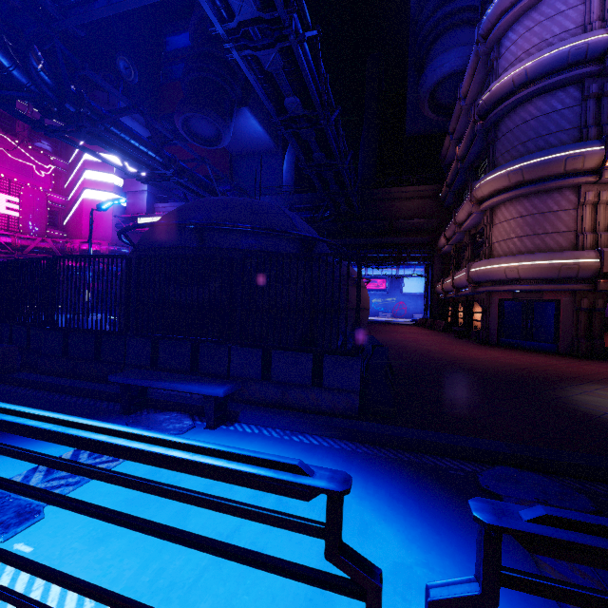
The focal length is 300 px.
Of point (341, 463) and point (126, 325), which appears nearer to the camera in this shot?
point (341, 463)

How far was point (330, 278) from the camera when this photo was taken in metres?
9.32

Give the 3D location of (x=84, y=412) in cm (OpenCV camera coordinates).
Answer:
(-374, 185, 516)

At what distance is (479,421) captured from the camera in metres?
5.18

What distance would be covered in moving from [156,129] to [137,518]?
65931mm

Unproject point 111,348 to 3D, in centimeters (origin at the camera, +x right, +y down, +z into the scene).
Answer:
(-428, 98, 676)

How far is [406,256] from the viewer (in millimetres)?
37156

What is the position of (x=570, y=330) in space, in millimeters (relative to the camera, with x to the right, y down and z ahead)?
(12073, 1184, 13773)

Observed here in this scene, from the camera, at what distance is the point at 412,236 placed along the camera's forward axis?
3244cm

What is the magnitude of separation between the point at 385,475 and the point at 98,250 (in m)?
41.4

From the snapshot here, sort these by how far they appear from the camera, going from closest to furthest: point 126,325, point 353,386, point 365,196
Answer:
point 353,386 < point 126,325 < point 365,196

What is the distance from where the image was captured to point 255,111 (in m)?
36.3

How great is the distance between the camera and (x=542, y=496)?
3.26 meters

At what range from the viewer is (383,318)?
48531 mm

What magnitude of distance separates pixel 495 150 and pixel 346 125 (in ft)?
116

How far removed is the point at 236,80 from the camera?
1293 inches

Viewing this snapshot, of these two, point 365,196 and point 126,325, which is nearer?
point 126,325

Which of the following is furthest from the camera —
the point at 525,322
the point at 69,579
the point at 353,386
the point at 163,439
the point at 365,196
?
the point at 365,196

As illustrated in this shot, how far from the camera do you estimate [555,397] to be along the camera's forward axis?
683 centimetres

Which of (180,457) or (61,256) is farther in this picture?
(61,256)

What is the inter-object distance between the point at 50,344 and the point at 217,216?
5.10m

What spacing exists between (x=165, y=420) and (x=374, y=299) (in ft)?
168

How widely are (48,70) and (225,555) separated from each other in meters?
14.6
